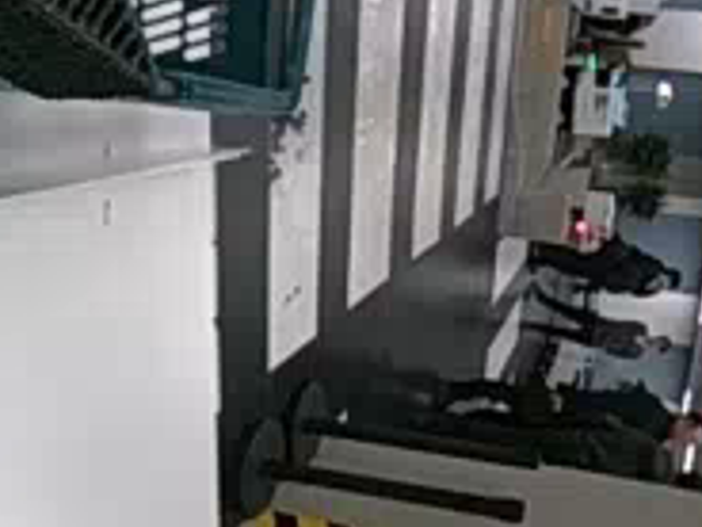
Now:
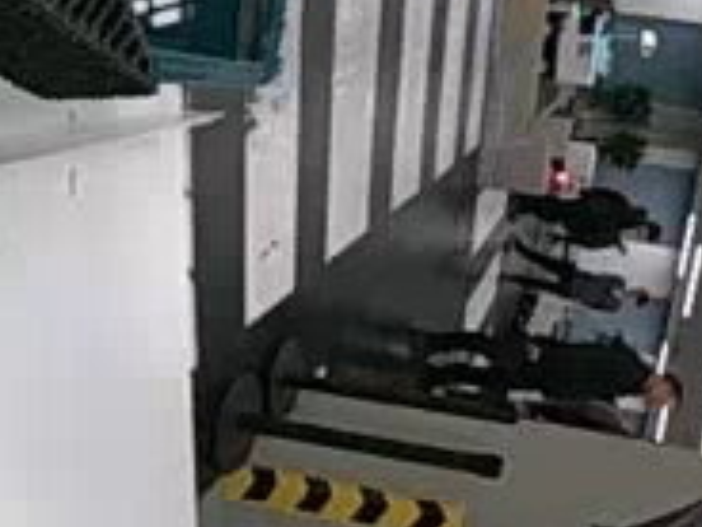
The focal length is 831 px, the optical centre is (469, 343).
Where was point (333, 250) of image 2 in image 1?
[355, 296]
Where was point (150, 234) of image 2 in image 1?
[179, 265]
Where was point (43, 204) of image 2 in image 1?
[79, 231]
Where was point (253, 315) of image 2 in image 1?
[276, 360]
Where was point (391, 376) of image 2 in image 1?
[411, 423]
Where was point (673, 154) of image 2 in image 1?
[692, 203]
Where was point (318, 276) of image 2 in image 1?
[340, 323]
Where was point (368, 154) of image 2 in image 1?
[389, 204]
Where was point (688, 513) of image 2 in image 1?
out of view
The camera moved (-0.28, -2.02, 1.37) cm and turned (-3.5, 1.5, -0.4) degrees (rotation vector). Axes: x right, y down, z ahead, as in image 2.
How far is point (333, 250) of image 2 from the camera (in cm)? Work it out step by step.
Match in image 1: (355, 296)
Lens distortion: small
With the camera's turn undone = (355, 296) rotated by (3.5, -1.5, 0.4) degrees = (333, 244)
Disparity in y = 244 - 250 = -6 px, too small to triangulate
Depth: about 343.7 cm
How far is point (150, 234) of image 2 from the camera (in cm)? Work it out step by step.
Match in image 1: (179, 265)
Lens distortion: small
With the camera's turn undone = (179, 265) rotated by (3.5, -1.5, 0.4) degrees = (153, 210)
Disparity in y = 210 - 234 = -24 px
Pixels from centre = 210 - 343 = -133 px
Depth = (focal length * move down - pixels from centre * move ahead) / disparity = (831 * (-2.02) - (-133) * 1.37) / (-24) = (-1678.62 - (-182.21)) / (-24) = -1496.41 / (-24) = 62.4 cm
